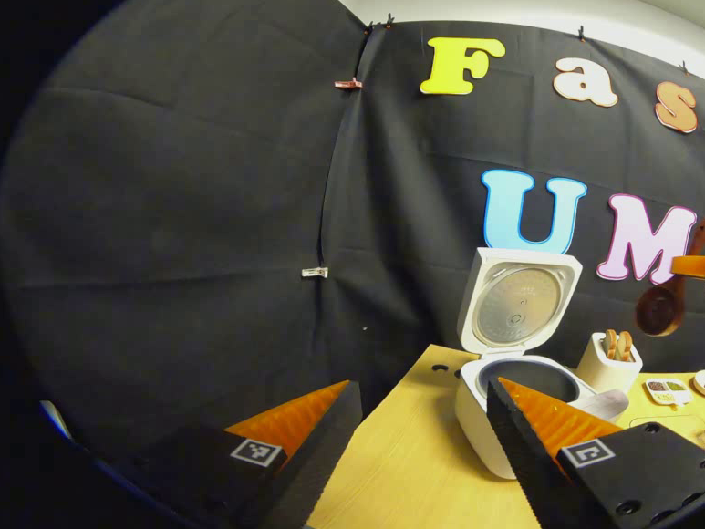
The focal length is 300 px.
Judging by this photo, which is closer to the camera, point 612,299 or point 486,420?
point 486,420

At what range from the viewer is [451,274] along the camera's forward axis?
858 mm

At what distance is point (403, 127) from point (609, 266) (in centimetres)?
84.2

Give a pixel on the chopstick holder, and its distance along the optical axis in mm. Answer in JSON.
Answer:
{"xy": [608, 362], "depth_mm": 424}

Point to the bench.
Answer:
[400, 483]

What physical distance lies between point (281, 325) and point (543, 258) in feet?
2.438

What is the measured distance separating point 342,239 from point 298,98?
0.543 m

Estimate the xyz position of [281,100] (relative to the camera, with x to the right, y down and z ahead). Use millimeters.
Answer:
(-231, -511, 694)

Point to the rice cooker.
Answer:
(514,374)

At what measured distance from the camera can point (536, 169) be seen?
0.690 metres

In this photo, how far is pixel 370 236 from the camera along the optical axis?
0.963 meters

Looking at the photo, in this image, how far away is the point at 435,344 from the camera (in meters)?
0.925

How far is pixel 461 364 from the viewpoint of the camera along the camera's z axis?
0.775 metres

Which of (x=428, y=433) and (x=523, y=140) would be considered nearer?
(x=428, y=433)

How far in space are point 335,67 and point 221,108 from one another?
49.8 cm

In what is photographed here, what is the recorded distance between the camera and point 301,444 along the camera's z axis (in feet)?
0.286

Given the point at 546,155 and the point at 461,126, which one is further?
the point at 461,126

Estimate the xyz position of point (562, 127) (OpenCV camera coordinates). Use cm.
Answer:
(61.1, -48.1, 62.2)

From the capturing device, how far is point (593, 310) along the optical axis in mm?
664

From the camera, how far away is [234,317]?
73.0 centimetres
